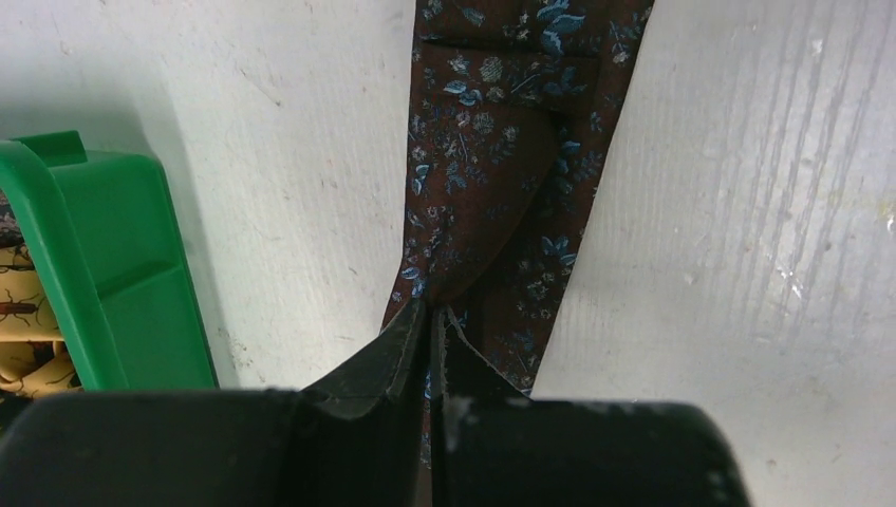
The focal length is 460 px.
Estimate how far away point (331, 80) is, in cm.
16.1
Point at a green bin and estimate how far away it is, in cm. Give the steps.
Pixel: (106, 264)
Endpoints: (40, 281), (183, 245)
Size in pixels = sqrt((183 - 40)^2 + (281 - 245)^2) = 147 px
Actual size ≈ 6.2 cm
Distance from the camera = focal length * actual size / size in pixels = 460 * 6.2 / 147 = 19.4 cm
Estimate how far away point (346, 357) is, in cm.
21.3
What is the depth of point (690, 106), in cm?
12.3
